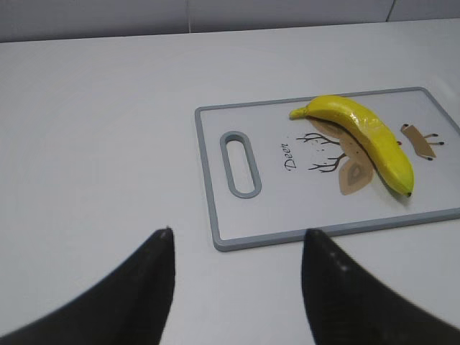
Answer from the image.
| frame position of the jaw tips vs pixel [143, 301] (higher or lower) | higher |
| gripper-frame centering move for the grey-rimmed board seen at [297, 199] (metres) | right 0.075, then down 0.115 |
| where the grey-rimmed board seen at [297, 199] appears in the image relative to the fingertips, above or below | above |
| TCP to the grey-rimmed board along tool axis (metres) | 0.274 |
